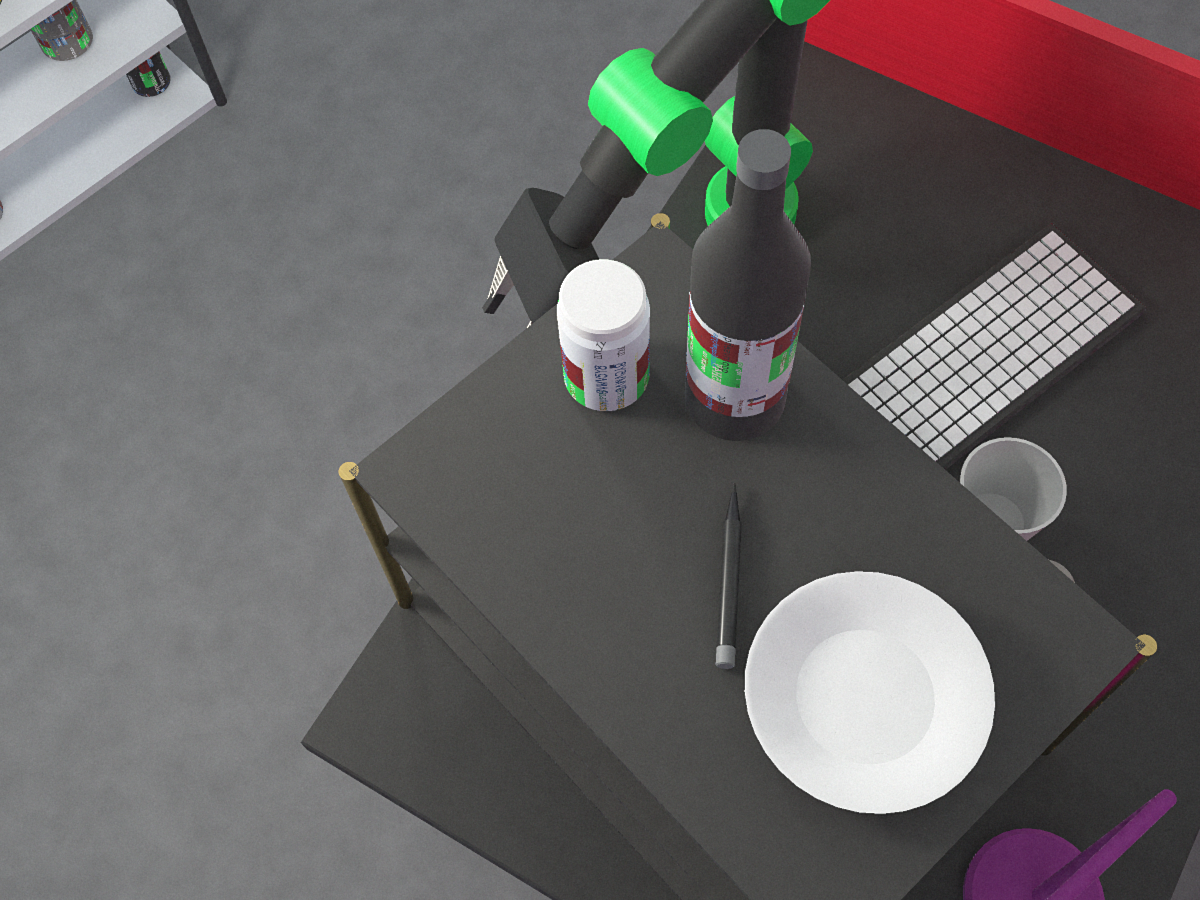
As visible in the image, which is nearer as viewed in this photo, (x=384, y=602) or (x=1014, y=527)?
(x=1014, y=527)

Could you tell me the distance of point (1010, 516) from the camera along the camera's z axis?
4.458 feet

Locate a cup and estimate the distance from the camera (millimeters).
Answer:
(1016, 483), 1344 millimeters

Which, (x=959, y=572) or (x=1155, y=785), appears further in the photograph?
(x=1155, y=785)

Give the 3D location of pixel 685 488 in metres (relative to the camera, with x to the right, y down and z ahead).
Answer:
(0.063, 0.028, 1.069)

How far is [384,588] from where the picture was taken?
6.715 ft

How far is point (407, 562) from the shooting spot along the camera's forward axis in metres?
1.201

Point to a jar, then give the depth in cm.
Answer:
(604,334), 99.3 cm

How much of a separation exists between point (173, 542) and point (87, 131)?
75.0 cm

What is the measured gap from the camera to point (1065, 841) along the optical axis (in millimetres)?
1221

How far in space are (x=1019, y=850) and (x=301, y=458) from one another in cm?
125.2

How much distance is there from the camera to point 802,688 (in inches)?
39.31

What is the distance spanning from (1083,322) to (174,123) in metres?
1.560

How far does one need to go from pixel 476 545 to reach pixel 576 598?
83 mm

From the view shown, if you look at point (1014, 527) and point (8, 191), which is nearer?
point (1014, 527)

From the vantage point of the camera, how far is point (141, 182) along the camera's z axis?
2.356 meters

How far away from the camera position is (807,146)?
138.7 cm

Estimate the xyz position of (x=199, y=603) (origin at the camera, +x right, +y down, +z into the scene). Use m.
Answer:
(-0.560, 0.215, 2.045)

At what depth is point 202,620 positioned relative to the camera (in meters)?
2.034
